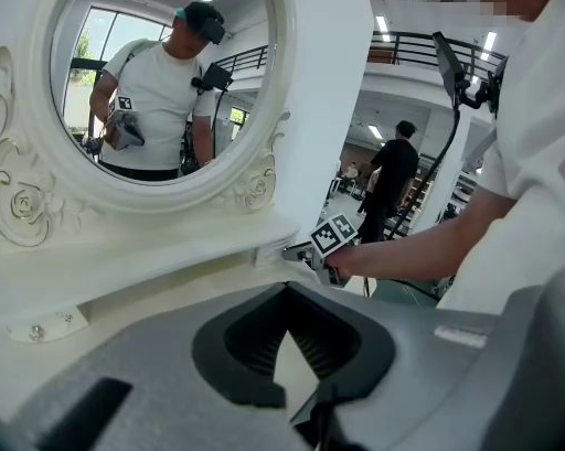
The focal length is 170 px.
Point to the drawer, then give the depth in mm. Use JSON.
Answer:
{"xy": [269, 251], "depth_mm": 481}

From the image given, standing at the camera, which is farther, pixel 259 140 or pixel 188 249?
pixel 259 140

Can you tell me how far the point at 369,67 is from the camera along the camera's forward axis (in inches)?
68.81

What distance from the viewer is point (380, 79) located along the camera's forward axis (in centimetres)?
178.6

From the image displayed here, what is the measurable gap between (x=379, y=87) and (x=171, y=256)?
3191 millimetres

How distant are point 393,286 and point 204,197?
2403 millimetres

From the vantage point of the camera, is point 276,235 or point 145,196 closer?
point 145,196

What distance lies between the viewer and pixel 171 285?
1.050 ft

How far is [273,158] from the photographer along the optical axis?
17.71 inches

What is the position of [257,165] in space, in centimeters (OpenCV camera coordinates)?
(-6.7, -16.1, 42.7)

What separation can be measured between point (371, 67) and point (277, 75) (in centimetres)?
288.1

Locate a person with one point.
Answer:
(392, 172)

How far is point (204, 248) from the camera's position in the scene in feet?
1.079

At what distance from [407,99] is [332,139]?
2.508m

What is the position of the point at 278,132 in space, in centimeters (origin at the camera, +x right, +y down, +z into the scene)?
(-1.0, -25.7, 41.7)

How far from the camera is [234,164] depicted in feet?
1.196

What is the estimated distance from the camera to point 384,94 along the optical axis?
1.902 metres

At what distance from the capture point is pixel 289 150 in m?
0.516

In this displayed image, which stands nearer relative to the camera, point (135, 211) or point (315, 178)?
point (135, 211)
